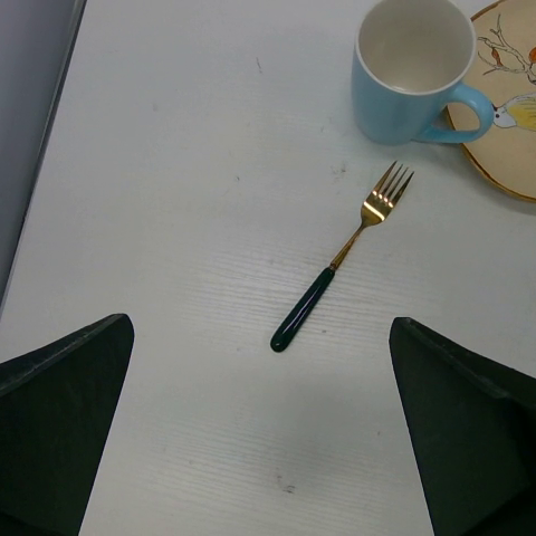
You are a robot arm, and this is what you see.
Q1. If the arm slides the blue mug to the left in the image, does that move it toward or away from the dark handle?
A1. Toward

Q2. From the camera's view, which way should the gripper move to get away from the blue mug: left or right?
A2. Left

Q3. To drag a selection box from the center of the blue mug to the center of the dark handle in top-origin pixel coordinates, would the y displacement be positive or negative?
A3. Positive

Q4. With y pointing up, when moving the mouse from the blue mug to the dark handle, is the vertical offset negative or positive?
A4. Negative

